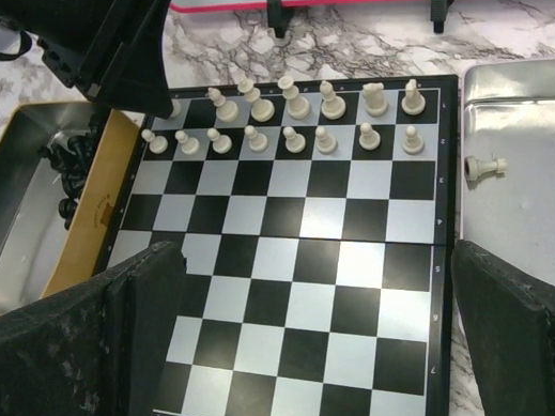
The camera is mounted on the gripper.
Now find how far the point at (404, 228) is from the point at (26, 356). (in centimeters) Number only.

27.0

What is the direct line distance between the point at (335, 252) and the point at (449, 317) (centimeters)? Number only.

8.8

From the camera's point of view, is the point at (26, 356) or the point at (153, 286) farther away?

point at (153, 286)

